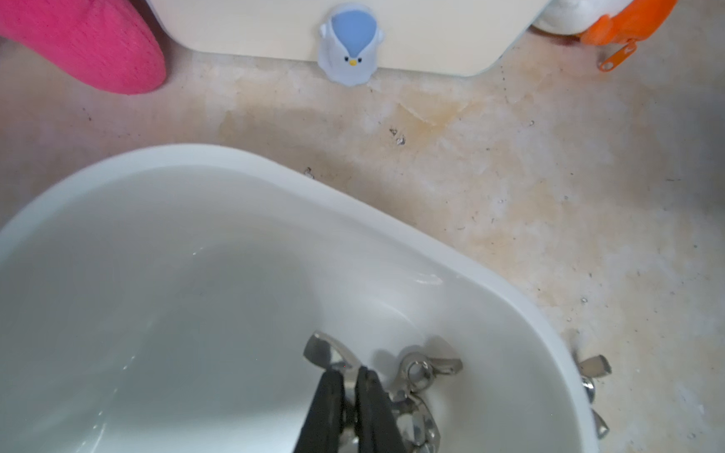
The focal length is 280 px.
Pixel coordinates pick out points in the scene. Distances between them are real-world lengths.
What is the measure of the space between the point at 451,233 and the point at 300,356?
0.313 feet

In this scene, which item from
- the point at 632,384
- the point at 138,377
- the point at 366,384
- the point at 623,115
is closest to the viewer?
the point at 366,384

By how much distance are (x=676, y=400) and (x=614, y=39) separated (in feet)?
0.636

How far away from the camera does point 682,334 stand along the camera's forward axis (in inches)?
6.59

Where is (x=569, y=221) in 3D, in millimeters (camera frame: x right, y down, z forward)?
(121, -3, 166)

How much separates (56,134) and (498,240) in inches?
8.76

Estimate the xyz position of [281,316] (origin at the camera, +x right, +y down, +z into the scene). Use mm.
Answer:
(-38, 39, 128)

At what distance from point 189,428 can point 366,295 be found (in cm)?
9.0

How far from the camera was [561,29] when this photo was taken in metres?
0.161

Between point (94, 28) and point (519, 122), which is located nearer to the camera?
point (94, 28)

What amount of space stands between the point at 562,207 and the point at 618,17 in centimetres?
9.8

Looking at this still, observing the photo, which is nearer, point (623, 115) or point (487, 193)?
point (487, 193)

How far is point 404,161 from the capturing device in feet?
0.503

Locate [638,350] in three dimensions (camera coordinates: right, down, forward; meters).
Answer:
(0.155, 0.065, 0.160)

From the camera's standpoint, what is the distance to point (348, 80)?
0.437ft

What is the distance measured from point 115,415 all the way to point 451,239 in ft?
0.541

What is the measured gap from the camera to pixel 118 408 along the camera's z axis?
110mm

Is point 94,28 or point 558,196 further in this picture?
point 558,196

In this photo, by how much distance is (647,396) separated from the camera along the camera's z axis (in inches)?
6.17

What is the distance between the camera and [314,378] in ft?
0.417

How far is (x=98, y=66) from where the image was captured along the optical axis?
108 mm

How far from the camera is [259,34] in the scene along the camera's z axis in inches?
5.14

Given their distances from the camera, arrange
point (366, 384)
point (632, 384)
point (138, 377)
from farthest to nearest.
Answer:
point (632, 384) → point (138, 377) → point (366, 384)
